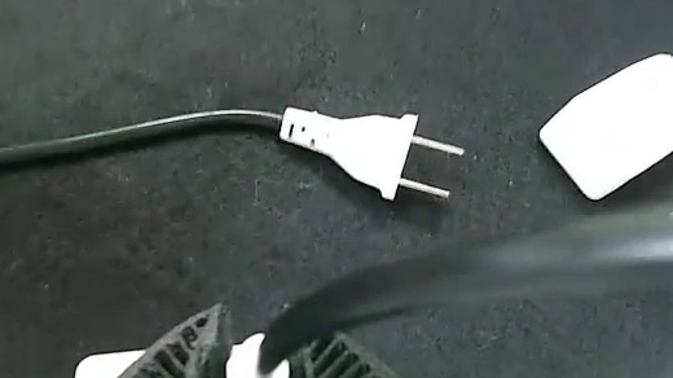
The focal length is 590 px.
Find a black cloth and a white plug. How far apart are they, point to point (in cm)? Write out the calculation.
Black cloth: at (27, 272), depth ≈ 15.2 cm
White plug: at (368, 145), depth ≈ 16.5 cm
Offset in the image plane ≈ 9.6 cm
Depth offset = 16.5 − 15.2 = 1.3 cm
Straight-line distance = √(offset in the image plane² + depth offset²) = √(9.6² + 1.3²) = 9.7 cm
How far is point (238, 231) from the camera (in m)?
0.164
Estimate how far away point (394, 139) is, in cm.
16.2
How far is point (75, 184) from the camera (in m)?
0.161
